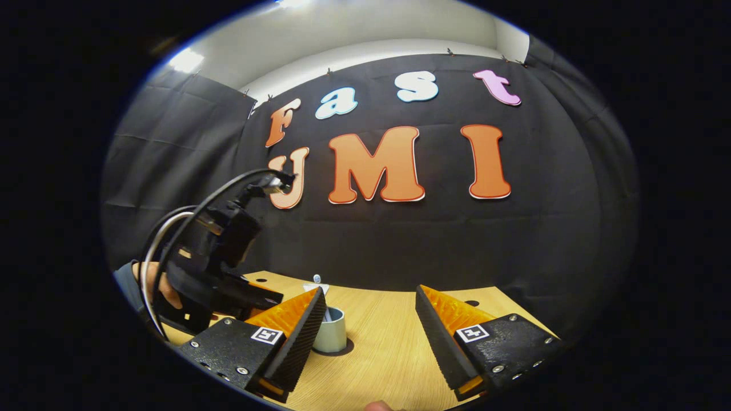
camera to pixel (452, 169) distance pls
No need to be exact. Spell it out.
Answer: Five hundred forty-seven millimetres
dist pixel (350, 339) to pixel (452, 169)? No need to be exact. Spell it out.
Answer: Six hundred thirty-four millimetres
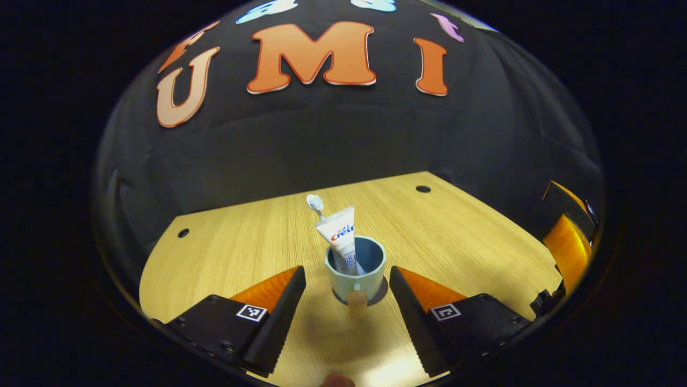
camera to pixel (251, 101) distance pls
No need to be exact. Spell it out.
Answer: Three hundred fifty-eight millimetres
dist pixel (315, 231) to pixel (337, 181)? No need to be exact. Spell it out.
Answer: Two hundred thirty-six millimetres
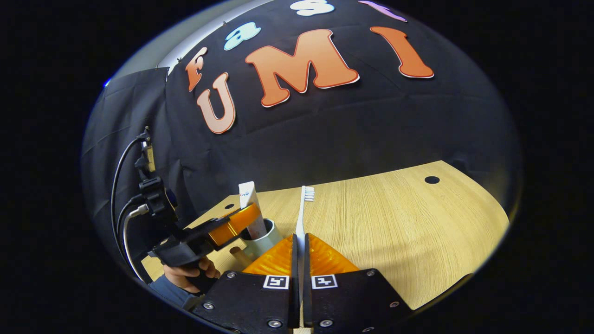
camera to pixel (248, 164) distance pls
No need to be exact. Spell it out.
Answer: Six hundred seventy-nine millimetres
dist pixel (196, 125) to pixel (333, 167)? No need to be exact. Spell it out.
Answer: Eight hundred eleven millimetres
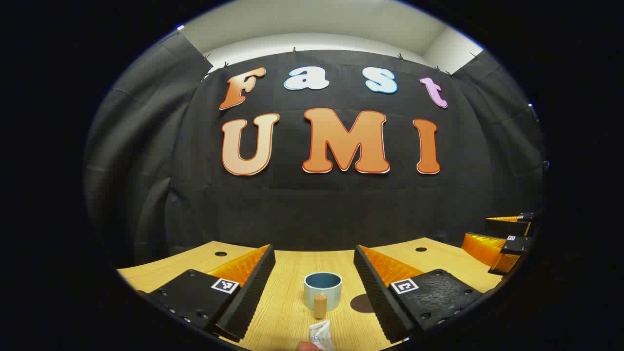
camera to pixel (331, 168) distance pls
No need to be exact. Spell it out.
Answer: Five hundred fifty-three millimetres
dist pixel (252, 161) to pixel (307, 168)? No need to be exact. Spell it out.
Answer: Two hundred twelve millimetres
